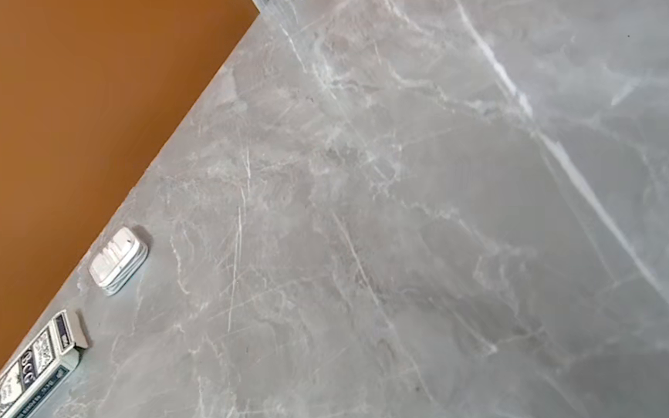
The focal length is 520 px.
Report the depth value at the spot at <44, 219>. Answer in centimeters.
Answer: 54.7 centimeters
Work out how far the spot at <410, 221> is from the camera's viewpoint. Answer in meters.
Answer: 0.348 meters
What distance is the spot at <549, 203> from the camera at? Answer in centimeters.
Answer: 31.4 centimeters
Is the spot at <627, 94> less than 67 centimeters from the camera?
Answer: yes
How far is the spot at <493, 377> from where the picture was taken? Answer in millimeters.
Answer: 268 millimeters
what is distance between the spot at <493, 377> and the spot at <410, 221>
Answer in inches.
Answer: 4.2 inches
